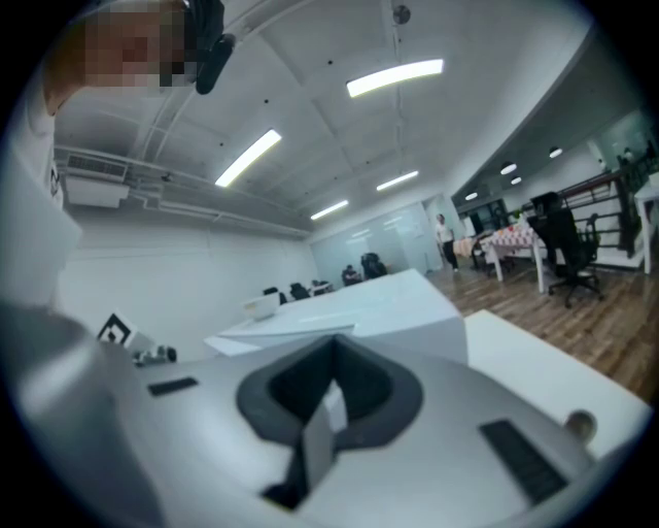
As seen in the photo, which lies farther from the camera: point (x=232, y=198) or point (x=352, y=233)?
A: point (x=232, y=198)
B: point (x=352, y=233)
-> B
As seen in the photo, which lies farther from the camera: point (x=337, y=158) or point (x=319, y=331)?
A: point (x=319, y=331)
B: point (x=337, y=158)
-> B
As seen in the photo, which lies farther from the camera: point (x=360, y=248) or point (x=402, y=320)?
A: point (x=402, y=320)
B: point (x=360, y=248)
-> B
Estimate the distance from the camera to point (x=450, y=319).
A: 0.06 m
B: 0.02 m
C: 0.04 m
D: 0.10 m
-> D
